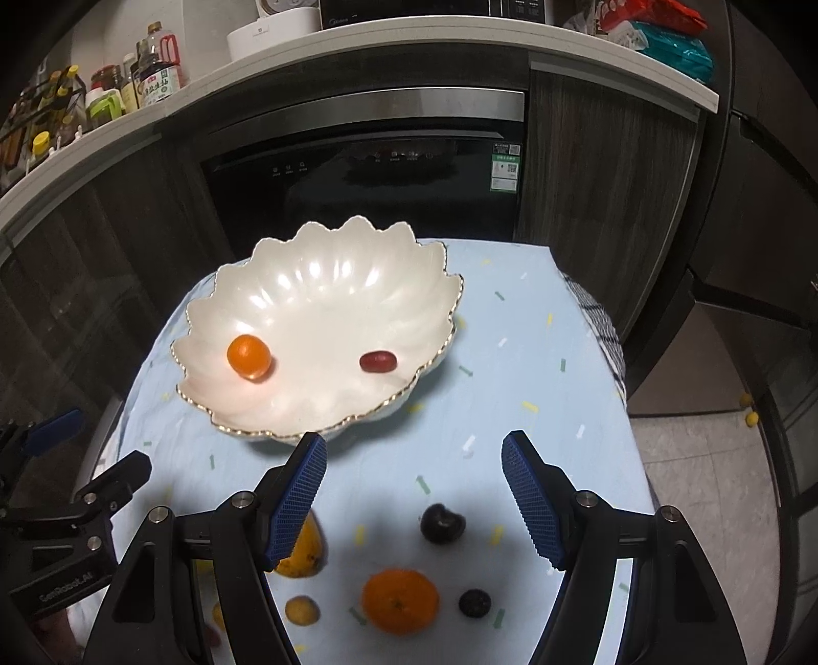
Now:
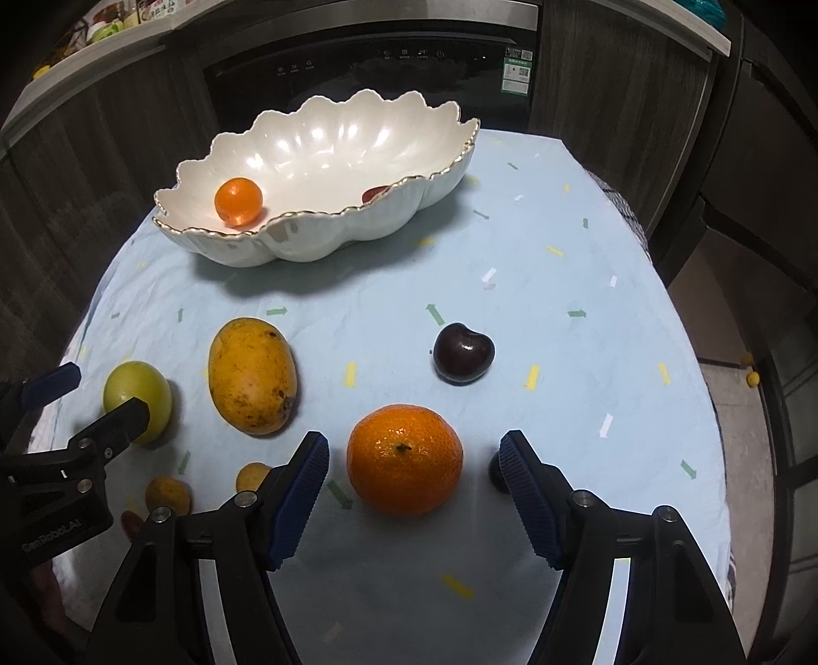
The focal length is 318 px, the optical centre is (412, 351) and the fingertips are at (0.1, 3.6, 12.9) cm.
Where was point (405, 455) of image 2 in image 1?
[400, 608]
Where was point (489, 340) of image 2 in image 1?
[461, 517]
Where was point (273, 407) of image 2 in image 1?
[308, 566]
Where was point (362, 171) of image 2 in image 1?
[358, 317]
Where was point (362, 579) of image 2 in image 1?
out of view
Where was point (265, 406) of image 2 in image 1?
[302, 567]
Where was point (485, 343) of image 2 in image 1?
[458, 520]
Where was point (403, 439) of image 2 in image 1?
[398, 597]
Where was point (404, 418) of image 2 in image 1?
[398, 582]
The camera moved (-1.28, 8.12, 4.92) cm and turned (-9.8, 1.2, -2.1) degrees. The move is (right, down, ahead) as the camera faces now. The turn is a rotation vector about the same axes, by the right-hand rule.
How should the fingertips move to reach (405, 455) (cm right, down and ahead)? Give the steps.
In image 1: (400, 608)
Lens distortion: too large to triangulate
Depth by eye ≈ 10.8 cm
Right of the camera ≈ -0.2 cm
Down from the camera ≈ 3.7 cm
From the fingertips = (right, down, depth) - fingertips = (-0.2, 3.7, 10.8) - (0.1, 3.6, 12.9) = (-0.3, 0.1, -2.1) cm
If I closed now, would that point be between the fingertips? yes
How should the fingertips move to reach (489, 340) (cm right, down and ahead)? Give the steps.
In image 1: (461, 517)
Lens distortion: too large to triangulate
Depth by eye ≈ 15.0 cm
Right of the camera = (x - centre x) · depth / focal length = (489 - 412) · 15.0 / 318 = 3.6 cm
Down from the camera = (y - centre y) · depth / focal length = (340 - 351) · 15.0 / 318 = -0.5 cm
From the fingertips = (right, down, depth) - fingertips = (3.6, -0.5, 15.0) - (0.1, 3.6, 12.9) = (3.5, -4.1, 2.1) cm
If I closed now, would that point be between the fingertips? no
